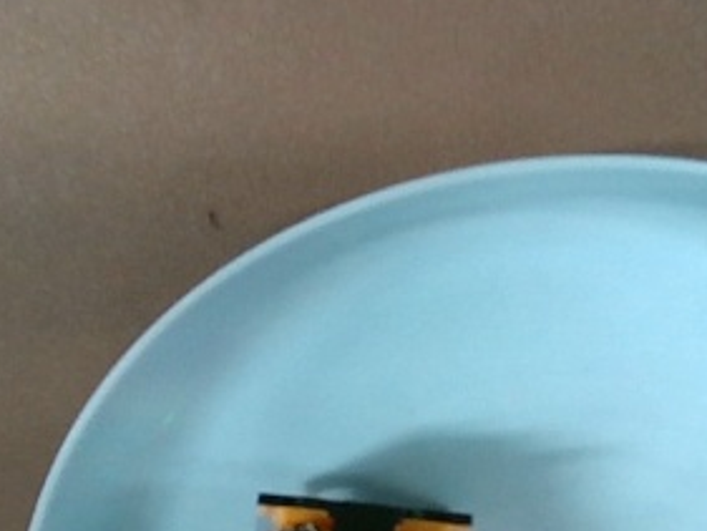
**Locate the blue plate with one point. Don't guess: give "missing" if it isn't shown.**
(640, 378)

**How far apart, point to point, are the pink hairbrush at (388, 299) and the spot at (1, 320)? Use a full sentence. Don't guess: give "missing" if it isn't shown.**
missing

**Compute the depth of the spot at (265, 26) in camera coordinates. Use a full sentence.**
Looking through the camera, the spot at (265, 26) is about 14.7cm away.

